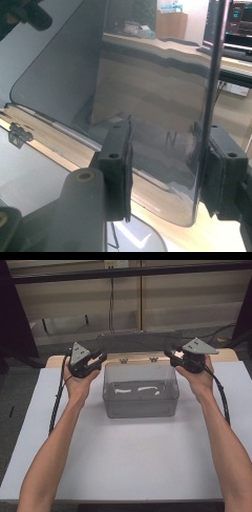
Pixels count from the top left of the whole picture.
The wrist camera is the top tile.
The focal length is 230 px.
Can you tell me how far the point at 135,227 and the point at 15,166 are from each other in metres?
0.143

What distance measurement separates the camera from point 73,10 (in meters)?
0.107

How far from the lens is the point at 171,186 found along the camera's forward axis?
0.093 meters

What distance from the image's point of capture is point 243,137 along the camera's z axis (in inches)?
47.89

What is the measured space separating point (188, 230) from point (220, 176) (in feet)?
0.791

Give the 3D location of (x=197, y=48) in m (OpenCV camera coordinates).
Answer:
(0.022, -0.024, 0.070)

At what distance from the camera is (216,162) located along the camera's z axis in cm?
7.4

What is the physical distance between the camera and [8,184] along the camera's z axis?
252mm

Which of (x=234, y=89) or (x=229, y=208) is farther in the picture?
(x=234, y=89)

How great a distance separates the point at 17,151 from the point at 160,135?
17.0 cm

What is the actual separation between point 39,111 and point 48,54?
5.0 centimetres

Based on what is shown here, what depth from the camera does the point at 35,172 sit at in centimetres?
20.7

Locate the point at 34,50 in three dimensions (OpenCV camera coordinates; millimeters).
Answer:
(-56, -47, 146)

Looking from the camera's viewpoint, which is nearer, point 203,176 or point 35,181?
point 203,176

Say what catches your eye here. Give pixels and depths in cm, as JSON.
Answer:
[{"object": "lid", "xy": [153, 104], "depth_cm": 8.8}]

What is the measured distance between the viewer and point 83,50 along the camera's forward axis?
108 millimetres

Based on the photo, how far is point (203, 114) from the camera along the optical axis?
0.075m
